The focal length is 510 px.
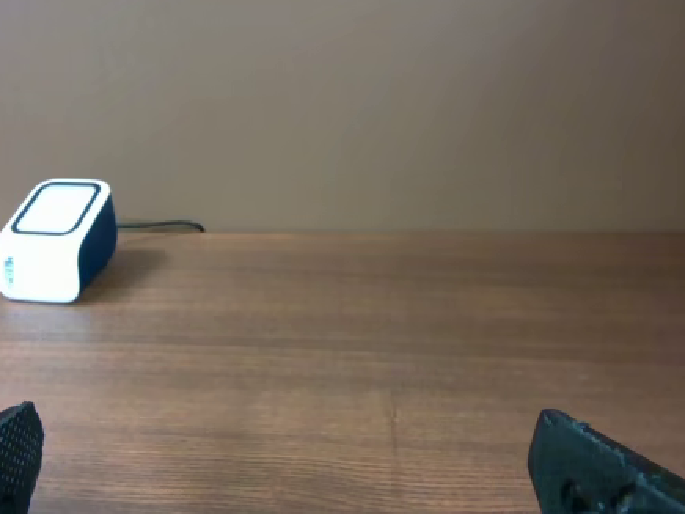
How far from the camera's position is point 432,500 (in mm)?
301

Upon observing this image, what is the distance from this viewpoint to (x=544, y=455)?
0.314 feet

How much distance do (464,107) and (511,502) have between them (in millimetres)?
417

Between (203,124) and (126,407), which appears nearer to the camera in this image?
(126,407)

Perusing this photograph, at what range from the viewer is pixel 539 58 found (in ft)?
1.86

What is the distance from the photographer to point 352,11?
1.737 feet

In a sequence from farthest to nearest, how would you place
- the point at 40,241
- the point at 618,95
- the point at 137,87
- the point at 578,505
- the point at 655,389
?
1. the point at 618,95
2. the point at 137,87
3. the point at 40,241
4. the point at 655,389
5. the point at 578,505

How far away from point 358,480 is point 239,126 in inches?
16.11

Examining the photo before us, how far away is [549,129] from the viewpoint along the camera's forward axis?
602mm

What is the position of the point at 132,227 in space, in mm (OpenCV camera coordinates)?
(-267, -38, 621)

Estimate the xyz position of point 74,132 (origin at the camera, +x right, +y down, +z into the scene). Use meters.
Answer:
(-0.315, -0.146, 0.564)

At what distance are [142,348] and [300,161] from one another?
0.953ft

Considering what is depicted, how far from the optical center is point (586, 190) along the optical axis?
63.9 cm

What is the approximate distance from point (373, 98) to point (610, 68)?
25.5cm

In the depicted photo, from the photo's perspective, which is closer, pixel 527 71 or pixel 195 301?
pixel 195 301

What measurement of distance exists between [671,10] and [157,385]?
0.62 meters

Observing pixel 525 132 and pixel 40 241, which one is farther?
pixel 525 132

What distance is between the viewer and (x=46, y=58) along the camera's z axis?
1.722ft

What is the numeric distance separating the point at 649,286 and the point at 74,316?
561 millimetres

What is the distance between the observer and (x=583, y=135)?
608mm

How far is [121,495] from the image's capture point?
287 mm

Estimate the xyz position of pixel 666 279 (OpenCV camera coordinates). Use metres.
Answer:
(0.331, 0.022, 0.561)

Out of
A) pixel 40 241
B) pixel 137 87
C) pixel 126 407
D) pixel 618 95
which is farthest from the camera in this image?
pixel 618 95
